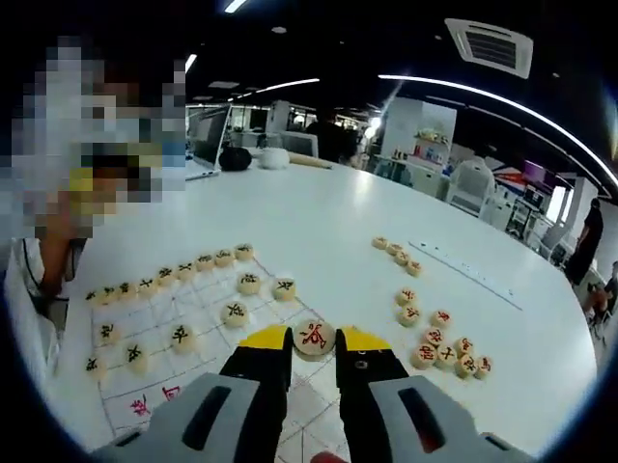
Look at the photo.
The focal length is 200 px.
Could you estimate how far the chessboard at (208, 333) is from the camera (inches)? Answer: 6 in
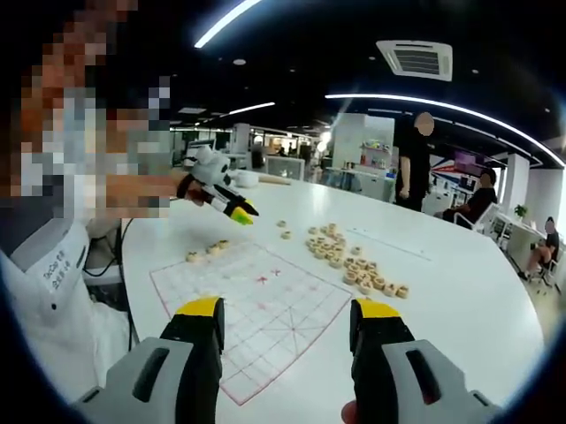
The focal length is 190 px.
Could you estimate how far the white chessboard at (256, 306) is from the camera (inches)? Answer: 10 in
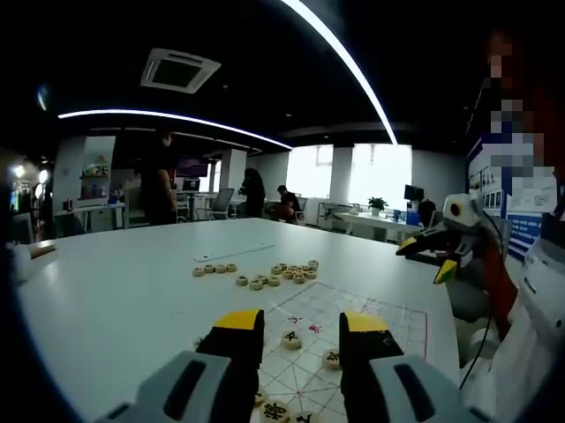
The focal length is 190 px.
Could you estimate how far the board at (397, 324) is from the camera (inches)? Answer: 10 in
